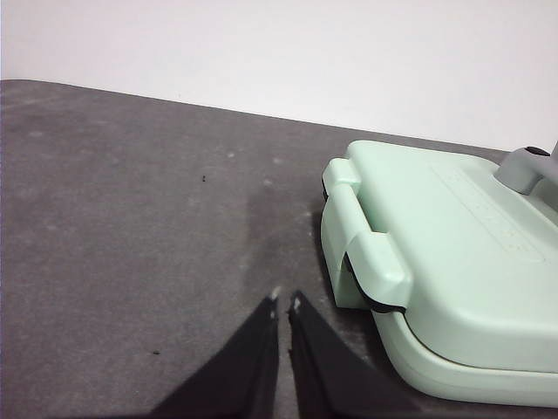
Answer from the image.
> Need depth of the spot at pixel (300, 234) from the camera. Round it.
39 centimeters.
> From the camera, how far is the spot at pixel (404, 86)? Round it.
71 centimeters.
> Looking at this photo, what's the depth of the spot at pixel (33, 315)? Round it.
26 centimeters.
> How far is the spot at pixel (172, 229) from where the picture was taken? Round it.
36 centimeters.
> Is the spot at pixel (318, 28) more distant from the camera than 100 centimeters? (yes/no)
No.
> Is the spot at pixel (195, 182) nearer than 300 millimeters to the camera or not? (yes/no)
No.
